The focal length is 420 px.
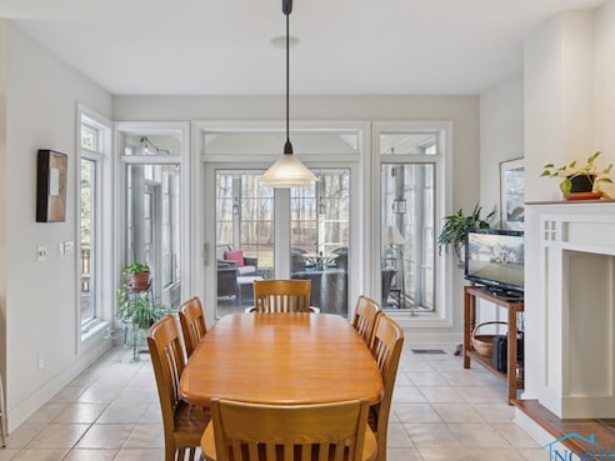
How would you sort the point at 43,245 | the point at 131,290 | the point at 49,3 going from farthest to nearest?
the point at 131,290 → the point at 43,245 → the point at 49,3

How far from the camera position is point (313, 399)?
62.2 inches

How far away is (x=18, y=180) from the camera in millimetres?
2754

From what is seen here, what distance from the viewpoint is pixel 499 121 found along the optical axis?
4194 mm

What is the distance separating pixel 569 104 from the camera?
2.74 meters

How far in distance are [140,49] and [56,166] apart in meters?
1.11

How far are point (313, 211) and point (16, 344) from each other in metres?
2.98

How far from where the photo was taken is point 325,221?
472cm

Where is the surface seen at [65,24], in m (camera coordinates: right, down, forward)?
(-1.62, -1.38, 2.72)

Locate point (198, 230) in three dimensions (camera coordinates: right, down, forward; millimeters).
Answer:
(-1155, -1, 4401)

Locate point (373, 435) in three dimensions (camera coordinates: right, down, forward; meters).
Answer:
(0.28, 0.87, 1.84)

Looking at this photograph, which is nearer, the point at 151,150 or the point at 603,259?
the point at 603,259

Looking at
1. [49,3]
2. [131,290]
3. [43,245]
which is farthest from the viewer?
[131,290]

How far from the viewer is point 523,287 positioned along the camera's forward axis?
3.32m

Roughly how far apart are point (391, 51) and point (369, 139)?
127cm

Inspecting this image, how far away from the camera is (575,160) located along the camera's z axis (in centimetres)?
275

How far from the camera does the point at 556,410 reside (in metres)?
2.77

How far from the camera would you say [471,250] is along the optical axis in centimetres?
396

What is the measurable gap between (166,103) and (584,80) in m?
3.62

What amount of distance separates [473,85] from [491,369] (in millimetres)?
2633

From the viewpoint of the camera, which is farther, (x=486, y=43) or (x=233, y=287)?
(x=233, y=287)

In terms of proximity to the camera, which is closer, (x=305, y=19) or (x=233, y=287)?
(x=305, y=19)

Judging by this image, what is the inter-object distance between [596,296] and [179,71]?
355 cm
